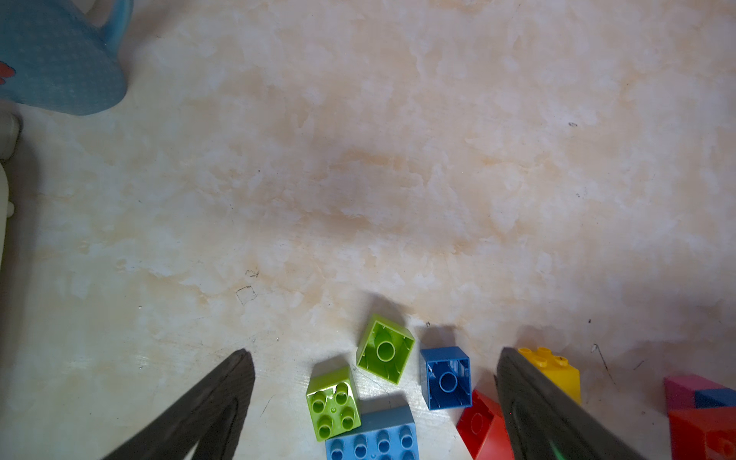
> With a gradient filter shading the upper part of the frame, which of the yellow brick near 553,366 or the blue brick near 384,439 receives heavier shading?
the yellow brick
> Suppose the yellow brick near 553,366 was the goal and the gripper had been traveling to the right as the camera sees it. Has it stopped short or overshot?
stopped short
> If the image were mirrored left to right before planning, on which side, left or right, would the yellow brick near 553,366 appear?
left
